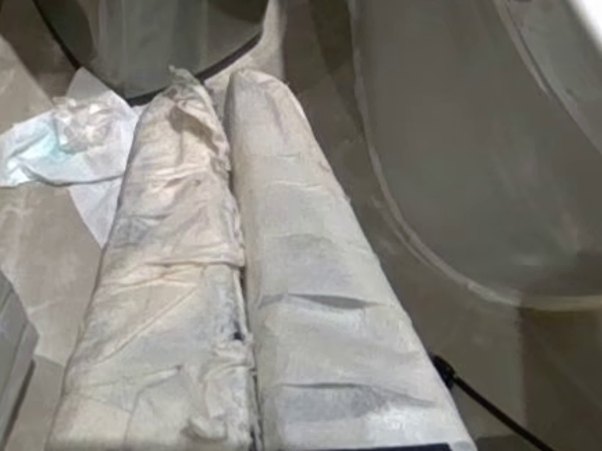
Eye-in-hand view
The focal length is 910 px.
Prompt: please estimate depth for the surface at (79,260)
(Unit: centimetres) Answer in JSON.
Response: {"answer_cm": 75.7}

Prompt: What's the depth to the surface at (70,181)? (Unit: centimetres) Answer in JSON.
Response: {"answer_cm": 77.9}

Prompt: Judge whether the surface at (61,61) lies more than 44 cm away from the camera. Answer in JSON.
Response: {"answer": true}

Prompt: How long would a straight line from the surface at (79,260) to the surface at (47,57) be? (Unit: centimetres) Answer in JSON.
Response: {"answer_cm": 20.3}

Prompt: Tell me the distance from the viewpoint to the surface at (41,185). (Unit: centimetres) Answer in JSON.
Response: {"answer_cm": 77.6}

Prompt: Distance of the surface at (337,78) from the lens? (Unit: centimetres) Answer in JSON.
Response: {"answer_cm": 87.0}

